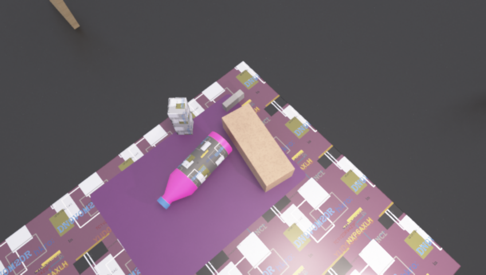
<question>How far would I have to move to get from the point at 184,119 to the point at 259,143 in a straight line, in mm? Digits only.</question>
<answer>190</answer>
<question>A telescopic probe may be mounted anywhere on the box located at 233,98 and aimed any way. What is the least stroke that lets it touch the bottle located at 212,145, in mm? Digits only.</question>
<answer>84</answer>
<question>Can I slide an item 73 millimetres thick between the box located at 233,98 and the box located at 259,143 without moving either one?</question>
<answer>no</answer>
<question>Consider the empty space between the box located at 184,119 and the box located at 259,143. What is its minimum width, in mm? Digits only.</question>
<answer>80</answer>
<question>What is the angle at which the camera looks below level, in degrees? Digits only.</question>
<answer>68</answer>
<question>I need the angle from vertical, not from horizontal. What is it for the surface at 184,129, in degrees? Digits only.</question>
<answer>0</answer>
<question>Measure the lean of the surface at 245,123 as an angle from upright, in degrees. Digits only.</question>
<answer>90</answer>
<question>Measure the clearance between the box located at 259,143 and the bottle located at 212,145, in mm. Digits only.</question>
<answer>17</answer>
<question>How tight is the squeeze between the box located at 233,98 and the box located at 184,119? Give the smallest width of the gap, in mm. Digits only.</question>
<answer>85</answer>
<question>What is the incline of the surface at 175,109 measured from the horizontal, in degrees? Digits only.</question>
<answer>0</answer>
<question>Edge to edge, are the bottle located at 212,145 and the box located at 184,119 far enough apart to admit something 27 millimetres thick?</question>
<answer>yes</answer>
